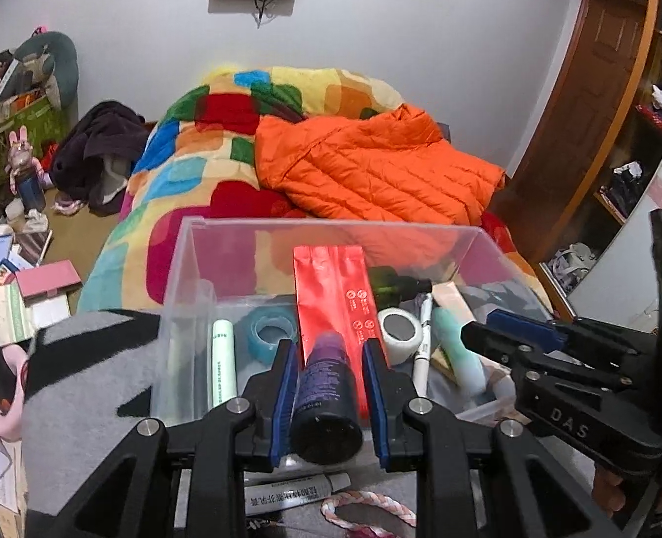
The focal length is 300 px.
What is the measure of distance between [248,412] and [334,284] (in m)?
0.141

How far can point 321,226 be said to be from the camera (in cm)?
21.8

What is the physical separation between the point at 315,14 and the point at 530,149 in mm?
1836

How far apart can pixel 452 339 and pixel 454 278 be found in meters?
0.083

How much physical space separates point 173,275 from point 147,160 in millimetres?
596

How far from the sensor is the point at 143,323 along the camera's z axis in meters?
0.206

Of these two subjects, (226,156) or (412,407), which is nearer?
(412,407)

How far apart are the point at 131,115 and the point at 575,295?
6.413 ft

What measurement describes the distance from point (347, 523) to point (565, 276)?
1.598 m

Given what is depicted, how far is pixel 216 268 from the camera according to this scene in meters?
0.221

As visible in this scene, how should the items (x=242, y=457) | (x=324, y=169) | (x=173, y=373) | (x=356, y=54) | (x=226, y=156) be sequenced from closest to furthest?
(x=242, y=457), (x=173, y=373), (x=324, y=169), (x=226, y=156), (x=356, y=54)

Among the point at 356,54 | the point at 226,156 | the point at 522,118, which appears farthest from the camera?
the point at 522,118

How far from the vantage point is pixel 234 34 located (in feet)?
3.651

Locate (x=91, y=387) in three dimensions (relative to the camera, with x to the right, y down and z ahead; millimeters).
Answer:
(-169, 83, 151)

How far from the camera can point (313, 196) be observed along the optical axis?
18.61 inches

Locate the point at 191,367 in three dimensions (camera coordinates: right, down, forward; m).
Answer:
(-0.085, 0.060, 0.163)

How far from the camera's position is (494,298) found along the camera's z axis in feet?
0.801

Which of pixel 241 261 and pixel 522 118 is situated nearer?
pixel 241 261

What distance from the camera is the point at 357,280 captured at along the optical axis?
0.216 metres

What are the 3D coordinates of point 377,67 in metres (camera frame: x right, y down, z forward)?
(0.257, -1.132, 1.409)

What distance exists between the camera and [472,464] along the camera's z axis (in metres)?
0.061

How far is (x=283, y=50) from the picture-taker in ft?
4.103
